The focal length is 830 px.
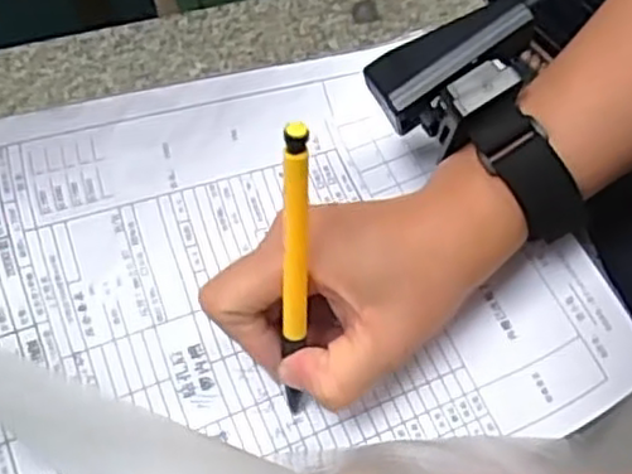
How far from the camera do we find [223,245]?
371 mm

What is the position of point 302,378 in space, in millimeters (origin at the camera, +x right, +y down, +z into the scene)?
(-5, 55, 318)

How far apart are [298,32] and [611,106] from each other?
177mm

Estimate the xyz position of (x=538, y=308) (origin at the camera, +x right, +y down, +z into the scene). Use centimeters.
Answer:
(9.9, 3.2, 36.8)

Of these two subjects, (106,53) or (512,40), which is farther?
(106,53)

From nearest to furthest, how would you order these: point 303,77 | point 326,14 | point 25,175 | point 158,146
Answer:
point 25,175 < point 158,146 < point 303,77 < point 326,14

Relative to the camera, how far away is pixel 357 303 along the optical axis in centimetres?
31.3

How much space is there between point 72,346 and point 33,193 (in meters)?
0.063

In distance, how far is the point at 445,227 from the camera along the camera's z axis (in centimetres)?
32.8

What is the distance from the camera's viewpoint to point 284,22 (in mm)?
441

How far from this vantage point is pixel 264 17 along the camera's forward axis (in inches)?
17.43

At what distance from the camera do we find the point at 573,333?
0.356 meters

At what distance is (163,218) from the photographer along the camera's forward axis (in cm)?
35.9

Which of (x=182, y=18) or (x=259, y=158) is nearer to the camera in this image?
(x=259, y=158)

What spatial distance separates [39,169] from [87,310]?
0.060 meters

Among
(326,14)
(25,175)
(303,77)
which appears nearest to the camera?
(25,175)

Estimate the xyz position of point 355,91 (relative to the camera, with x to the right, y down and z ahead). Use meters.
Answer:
(0.020, -0.073, 0.414)

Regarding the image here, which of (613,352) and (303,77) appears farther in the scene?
(303,77)

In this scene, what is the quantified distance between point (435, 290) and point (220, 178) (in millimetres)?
114

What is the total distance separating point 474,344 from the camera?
364mm

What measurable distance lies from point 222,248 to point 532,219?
13.5 centimetres

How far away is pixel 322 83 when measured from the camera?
407 mm

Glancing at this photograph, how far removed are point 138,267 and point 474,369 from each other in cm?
15.1
